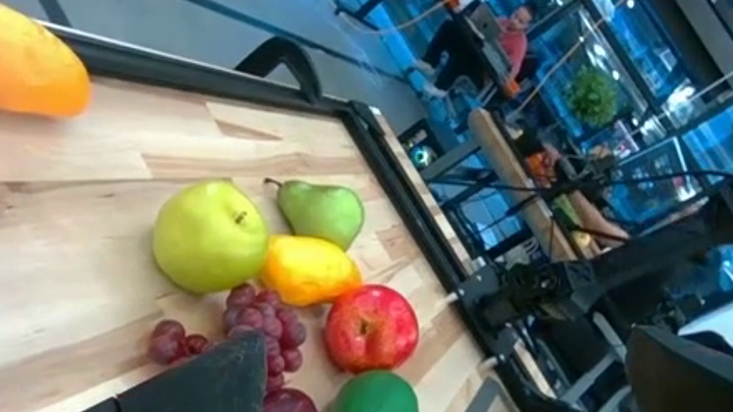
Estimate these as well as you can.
**A curtain drawn across the picture starting from the left side would cover which first, the green apple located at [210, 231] or the red fruit located at [371, 321]?**
the green apple

**To swap the green apple and the green pear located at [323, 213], which way should someone at the camera slide the green pear, right or left?**
left

